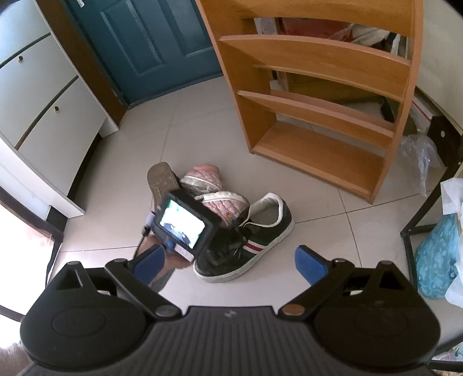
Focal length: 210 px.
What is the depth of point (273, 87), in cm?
90.2
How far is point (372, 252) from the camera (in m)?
0.423
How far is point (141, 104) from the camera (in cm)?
121.6
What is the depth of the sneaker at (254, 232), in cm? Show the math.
Actual size ≈ 26.1 cm
Endpoints: (202, 279), (286, 205)
Size in pixels = sqrt((286 - 202)^2 + (279 - 205)^2) = 112 px
Depth = focal length * actual size / size in pixels = 210 * 26.1 / 112 = 48.9 cm
